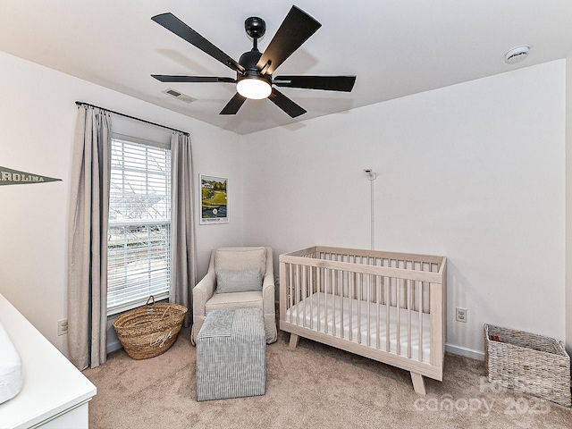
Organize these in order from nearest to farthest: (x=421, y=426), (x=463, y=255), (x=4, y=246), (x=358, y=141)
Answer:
(x=421, y=426) < (x=4, y=246) < (x=463, y=255) < (x=358, y=141)

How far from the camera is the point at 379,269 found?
6.82ft

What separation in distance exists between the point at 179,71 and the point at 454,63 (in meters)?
2.19

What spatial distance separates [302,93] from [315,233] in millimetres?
1588

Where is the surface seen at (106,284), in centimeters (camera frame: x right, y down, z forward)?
(-159, 62, 237)

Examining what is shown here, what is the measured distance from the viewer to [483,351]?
91.5 inches

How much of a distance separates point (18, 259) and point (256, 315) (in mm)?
1846

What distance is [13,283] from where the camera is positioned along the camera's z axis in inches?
78.5

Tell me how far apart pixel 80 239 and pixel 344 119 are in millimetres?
2835

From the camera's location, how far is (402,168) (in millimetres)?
2695

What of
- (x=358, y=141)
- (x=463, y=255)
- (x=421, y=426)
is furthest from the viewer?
(x=358, y=141)

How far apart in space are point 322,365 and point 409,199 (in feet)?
5.74

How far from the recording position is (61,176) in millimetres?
2213

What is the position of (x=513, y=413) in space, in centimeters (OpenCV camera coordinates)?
(147, 128, 172)

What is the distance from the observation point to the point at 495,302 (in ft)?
7.47

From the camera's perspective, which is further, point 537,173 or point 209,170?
point 209,170

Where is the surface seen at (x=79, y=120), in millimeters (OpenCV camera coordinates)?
(-1730, -792, 2242)

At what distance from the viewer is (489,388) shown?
197 cm

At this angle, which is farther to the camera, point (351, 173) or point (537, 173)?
point (351, 173)

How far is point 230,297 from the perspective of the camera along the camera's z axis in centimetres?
272

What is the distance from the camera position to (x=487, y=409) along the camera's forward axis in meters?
1.76

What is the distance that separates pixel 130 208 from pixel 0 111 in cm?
113

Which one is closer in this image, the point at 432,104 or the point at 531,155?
the point at 531,155
